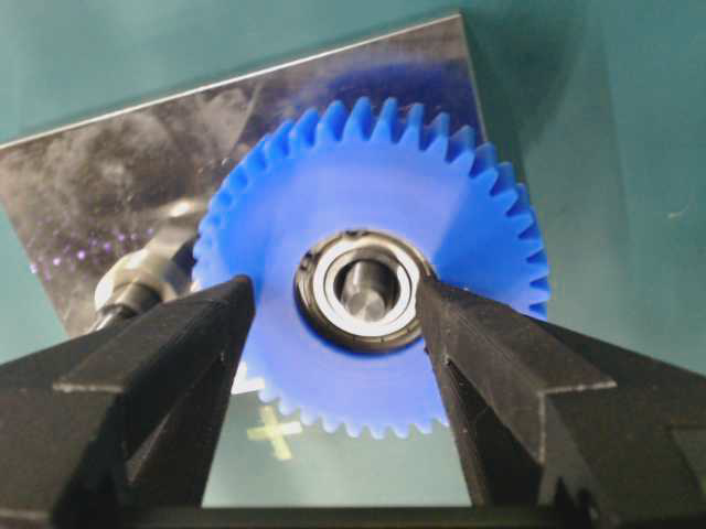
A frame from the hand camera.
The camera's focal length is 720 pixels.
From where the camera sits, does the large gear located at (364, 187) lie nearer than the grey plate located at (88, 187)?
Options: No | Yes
Yes
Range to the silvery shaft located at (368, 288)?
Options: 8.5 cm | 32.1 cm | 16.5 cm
16.5 cm
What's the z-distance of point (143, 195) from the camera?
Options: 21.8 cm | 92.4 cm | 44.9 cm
21.8 cm
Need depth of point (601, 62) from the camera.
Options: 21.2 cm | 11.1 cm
21.2 cm
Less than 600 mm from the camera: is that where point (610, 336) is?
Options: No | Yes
Yes
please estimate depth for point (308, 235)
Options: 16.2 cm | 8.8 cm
16.2 cm
